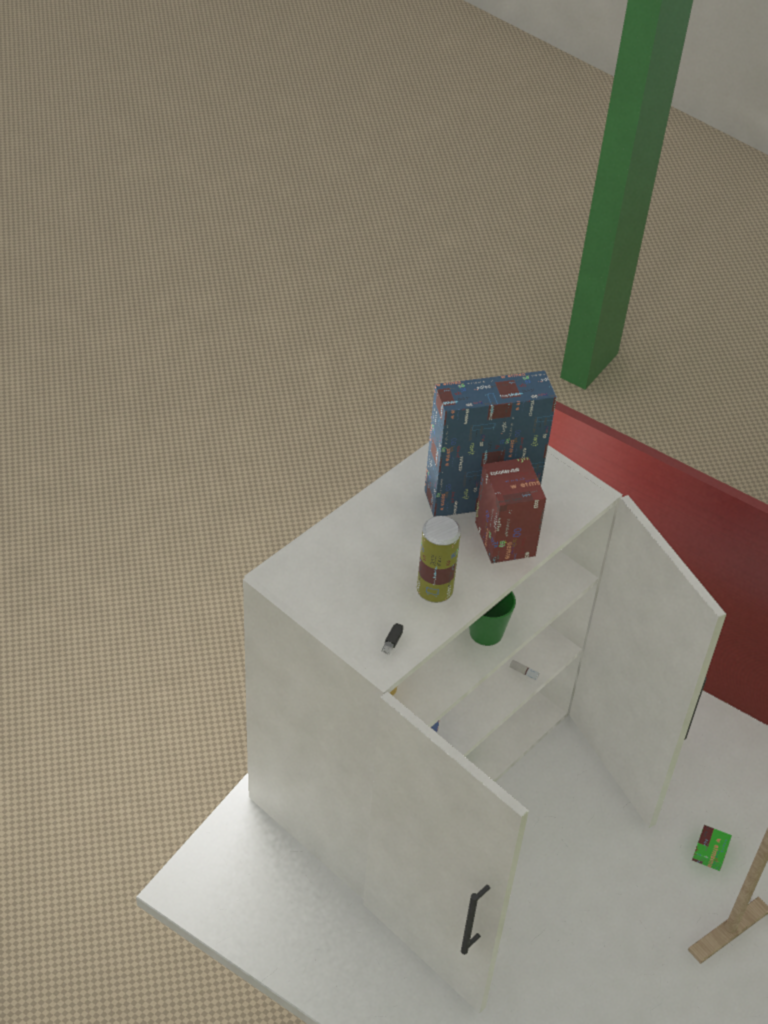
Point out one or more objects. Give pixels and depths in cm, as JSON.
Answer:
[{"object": "can", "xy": [438, 559], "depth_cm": 218.6}]

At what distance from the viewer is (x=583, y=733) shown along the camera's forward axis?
2.812 metres

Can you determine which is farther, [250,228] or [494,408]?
[250,228]

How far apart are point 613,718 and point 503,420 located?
2.244ft

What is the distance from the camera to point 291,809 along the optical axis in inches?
102.10

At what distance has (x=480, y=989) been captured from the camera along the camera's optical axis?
7.888ft

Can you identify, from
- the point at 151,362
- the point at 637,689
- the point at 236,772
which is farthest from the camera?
the point at 151,362

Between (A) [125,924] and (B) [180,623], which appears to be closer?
(A) [125,924]

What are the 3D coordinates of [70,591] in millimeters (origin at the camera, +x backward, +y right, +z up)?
(-3811, -755, -191)

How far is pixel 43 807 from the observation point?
134.13 inches

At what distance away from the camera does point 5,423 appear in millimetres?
4182

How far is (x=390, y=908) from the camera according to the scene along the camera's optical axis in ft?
8.189

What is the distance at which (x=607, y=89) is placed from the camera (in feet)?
17.730

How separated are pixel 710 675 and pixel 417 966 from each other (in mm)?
918

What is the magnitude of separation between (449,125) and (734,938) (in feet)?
10.887

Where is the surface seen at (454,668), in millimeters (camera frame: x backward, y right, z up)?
(-2419, 108, -239)

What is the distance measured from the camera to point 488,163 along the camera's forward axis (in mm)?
5080

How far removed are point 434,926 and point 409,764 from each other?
36.1 cm
